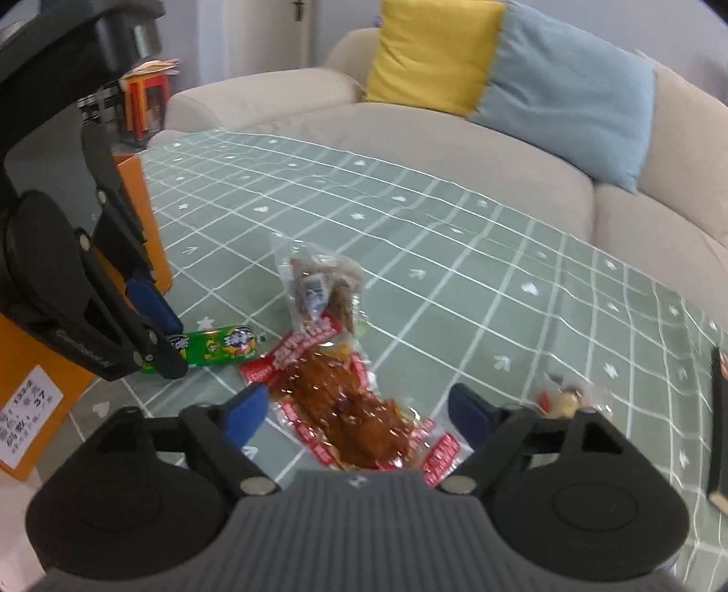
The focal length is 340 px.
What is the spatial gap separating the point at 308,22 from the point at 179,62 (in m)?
1.099

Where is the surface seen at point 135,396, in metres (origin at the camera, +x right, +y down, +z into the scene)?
(-0.144, 0.057, 0.180)

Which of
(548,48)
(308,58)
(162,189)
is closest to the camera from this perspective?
(162,189)

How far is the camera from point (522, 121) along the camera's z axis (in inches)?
24.64

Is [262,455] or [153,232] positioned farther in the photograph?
[153,232]

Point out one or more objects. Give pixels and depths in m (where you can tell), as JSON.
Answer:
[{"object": "sausage", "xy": [213, 348], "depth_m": 0.192}, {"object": "packet", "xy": [359, 418]}]

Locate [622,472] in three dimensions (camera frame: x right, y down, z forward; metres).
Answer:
(0.055, 0.034, 0.049)

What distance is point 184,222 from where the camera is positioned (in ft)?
1.086

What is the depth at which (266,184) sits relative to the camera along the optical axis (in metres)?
0.403

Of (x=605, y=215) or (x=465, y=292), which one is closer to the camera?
(x=465, y=292)

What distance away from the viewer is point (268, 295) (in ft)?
0.836

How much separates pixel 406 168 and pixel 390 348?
0.333 metres

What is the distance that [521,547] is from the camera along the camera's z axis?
3.8 cm

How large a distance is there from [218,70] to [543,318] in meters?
2.453

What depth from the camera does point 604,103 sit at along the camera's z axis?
1.655 ft

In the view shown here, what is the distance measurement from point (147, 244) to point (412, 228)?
9.75 inches

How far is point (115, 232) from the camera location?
0.490 feet

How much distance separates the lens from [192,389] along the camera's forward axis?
190mm
